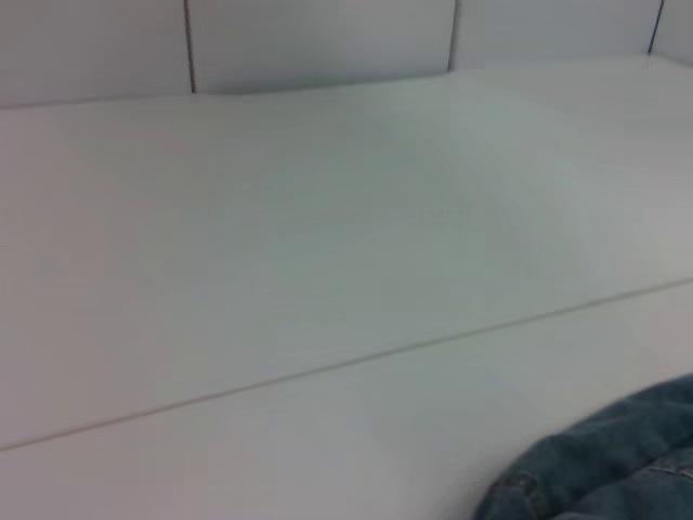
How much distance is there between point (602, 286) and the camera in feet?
1.634

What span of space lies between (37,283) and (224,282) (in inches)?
5.30

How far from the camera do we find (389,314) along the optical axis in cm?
46.0

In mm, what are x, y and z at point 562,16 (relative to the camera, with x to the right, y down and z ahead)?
(342, -378, 1022)

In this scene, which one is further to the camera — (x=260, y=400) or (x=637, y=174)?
(x=637, y=174)

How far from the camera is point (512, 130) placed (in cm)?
78.9

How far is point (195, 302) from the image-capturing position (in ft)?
1.535

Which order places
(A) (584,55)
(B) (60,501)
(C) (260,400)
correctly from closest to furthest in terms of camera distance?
(B) (60,501) < (C) (260,400) < (A) (584,55)

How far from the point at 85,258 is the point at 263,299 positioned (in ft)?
0.499

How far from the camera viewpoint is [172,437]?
35.8 cm

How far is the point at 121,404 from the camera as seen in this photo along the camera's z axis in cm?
37.9

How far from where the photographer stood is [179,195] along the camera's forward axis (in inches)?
24.31

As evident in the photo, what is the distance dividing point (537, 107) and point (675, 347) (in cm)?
50.1

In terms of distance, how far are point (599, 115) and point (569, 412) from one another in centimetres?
57.1

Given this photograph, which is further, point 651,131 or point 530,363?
point 651,131

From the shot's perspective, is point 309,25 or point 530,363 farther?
point 309,25

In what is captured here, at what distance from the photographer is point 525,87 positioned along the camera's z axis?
0.946m

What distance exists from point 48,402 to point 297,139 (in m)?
0.448

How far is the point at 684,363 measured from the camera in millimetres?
422

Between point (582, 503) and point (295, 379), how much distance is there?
17.1 centimetres

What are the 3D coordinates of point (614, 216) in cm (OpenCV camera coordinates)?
(24.8, -4.3, 60.1)

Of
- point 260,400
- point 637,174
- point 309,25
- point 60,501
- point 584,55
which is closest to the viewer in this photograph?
point 60,501

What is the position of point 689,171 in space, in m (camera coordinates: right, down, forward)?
(0.363, -0.095, 0.692)
